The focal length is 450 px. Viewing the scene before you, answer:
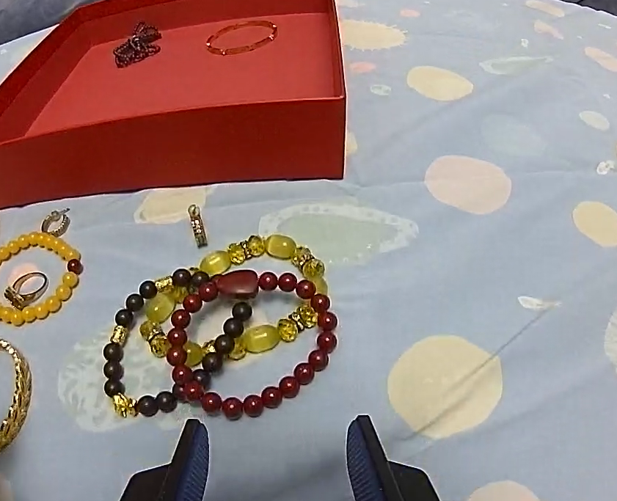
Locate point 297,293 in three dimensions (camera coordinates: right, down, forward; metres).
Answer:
(-0.004, 0.018, 0.186)

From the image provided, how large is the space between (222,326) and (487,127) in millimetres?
203

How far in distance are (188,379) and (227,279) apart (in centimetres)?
4.4

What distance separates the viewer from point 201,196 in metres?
0.23

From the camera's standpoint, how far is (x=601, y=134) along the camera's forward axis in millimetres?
265

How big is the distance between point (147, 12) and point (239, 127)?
266mm

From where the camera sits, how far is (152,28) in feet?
1.24

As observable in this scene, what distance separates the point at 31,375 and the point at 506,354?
0.21 metres

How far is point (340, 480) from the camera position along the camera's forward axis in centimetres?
14.2

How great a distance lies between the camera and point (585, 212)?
0.22 m

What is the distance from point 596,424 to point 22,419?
24.2 cm

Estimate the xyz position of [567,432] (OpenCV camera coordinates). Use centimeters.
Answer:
(10.2, 6.6, 14.6)

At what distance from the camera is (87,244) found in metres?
0.22

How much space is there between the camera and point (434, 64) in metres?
0.32

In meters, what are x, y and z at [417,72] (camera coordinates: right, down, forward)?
(0.079, -0.131, 0.308)

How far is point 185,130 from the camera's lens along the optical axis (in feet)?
0.69

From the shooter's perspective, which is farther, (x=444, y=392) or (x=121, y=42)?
(x=121, y=42)

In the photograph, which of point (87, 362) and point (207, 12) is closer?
point (87, 362)

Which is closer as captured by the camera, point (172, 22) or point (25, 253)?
point (25, 253)

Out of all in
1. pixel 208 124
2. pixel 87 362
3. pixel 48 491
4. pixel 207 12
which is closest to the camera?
pixel 48 491

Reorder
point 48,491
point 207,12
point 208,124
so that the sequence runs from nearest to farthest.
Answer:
point 48,491 → point 208,124 → point 207,12

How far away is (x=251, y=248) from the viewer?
207 millimetres

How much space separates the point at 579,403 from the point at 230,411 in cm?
13.9
